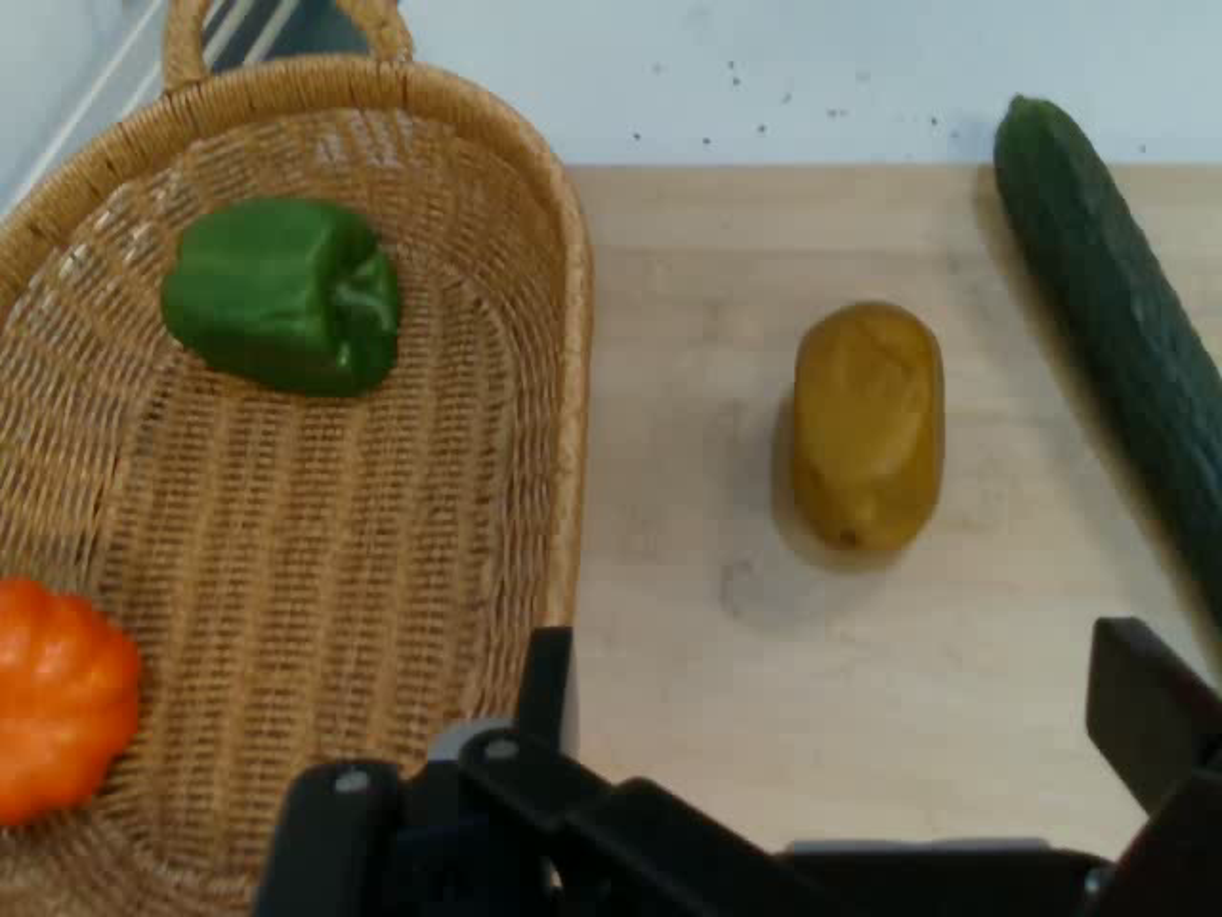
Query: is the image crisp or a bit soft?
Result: a bit soft and blurry
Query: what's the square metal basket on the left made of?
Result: It isn't square or metal; it's a rounded basket of woven wicker.
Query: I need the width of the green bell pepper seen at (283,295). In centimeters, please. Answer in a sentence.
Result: For the green bell pepper seen at (283,295), the width is 9.1 cm.
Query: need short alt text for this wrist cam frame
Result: Gripper over vegetables and a wicker basket
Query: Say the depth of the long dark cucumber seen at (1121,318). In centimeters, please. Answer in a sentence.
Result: The picture puts the long dark cucumber seen at (1121,318) at a depth of 39.6 cm.
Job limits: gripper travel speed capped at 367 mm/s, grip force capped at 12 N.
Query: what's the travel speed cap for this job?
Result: 367 mm/s
